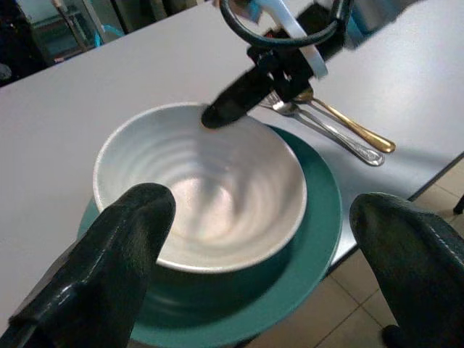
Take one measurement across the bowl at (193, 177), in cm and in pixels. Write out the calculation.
True span ≈ 15.3 cm
Endpoints: (129, 119), (276, 251)
Span in pixels = √((276 - 129)² + (251 - 119)²) = 198 px
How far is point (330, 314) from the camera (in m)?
0.832
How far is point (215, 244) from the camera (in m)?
0.242
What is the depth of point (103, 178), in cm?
21.1
